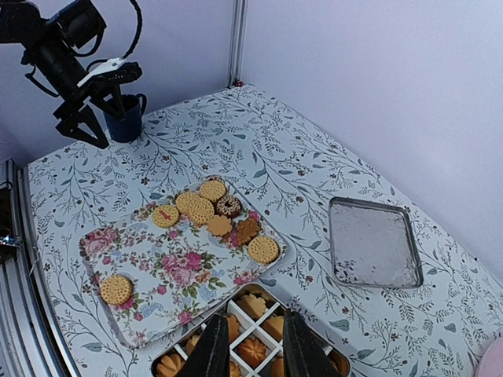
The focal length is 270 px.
<question>Is the claw hovering to the left of the round golden cookie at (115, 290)?
1) Yes 2) No</question>
<answer>2)</answer>
<question>Relative to the floral tray at (182, 270), is the gripper positioned on the left or the right in this image?
1) right 2) left</question>
<answer>1)</answer>
